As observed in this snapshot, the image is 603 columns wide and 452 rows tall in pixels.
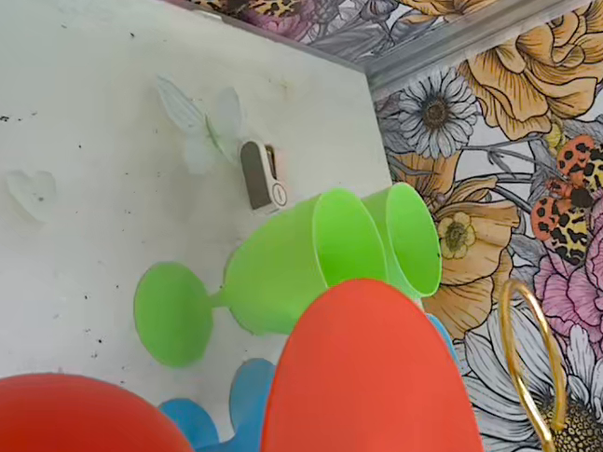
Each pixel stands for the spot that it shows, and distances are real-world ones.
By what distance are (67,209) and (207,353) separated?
0.15 metres

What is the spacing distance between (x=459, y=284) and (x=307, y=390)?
0.80 metres

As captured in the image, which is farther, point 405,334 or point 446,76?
point 446,76

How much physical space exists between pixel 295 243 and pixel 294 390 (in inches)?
10.94

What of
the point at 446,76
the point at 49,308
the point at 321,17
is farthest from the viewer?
the point at 446,76

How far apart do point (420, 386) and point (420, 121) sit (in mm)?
804

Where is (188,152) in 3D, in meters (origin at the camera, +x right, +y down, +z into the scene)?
(-0.093, -0.059, 0.550)

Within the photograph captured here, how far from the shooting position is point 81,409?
6.52 inches

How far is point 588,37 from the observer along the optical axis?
2.496 feet

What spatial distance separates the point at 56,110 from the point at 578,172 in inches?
24.11

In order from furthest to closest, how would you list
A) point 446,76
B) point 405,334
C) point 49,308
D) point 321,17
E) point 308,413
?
point 446,76, point 321,17, point 49,308, point 405,334, point 308,413

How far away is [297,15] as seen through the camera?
719 mm

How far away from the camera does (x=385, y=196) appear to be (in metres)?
0.46

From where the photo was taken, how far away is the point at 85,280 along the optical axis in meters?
0.44

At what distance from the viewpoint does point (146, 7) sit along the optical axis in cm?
55.7

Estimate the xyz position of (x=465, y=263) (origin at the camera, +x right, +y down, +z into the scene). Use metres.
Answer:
(0.234, 0.048, 0.867)

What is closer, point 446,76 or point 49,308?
point 49,308

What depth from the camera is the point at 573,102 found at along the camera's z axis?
775 millimetres

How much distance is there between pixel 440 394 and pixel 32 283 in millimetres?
338

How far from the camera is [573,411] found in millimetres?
786

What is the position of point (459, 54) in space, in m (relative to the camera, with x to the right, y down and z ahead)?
(0.222, -0.223, 0.850)

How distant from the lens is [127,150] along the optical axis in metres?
0.50
